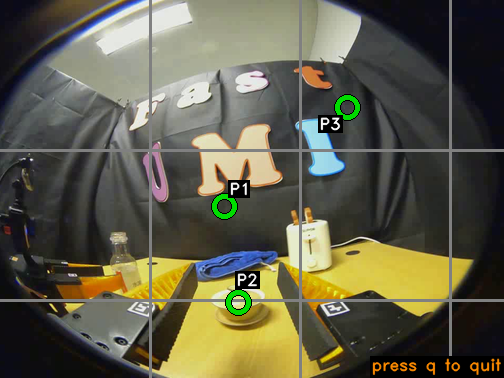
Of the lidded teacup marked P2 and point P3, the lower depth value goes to the lidded teacup marked P2.
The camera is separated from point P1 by 73 cm.
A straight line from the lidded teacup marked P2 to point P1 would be 55 cm long.
